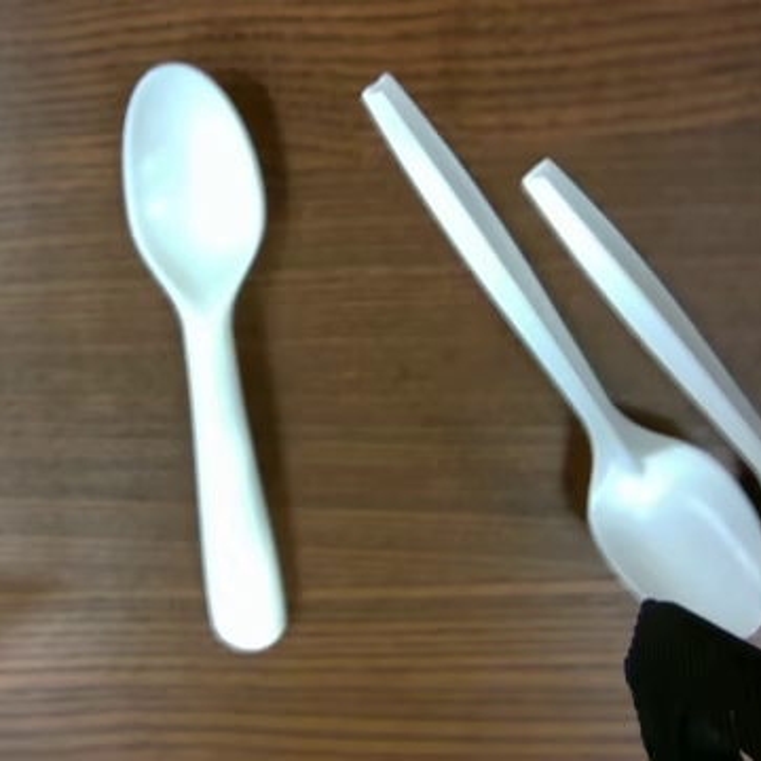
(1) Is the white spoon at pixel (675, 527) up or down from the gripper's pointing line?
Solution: It's down.
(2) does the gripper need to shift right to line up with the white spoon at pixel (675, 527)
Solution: Yes.
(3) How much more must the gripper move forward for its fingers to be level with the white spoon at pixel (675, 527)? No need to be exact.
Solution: 7 cm more.
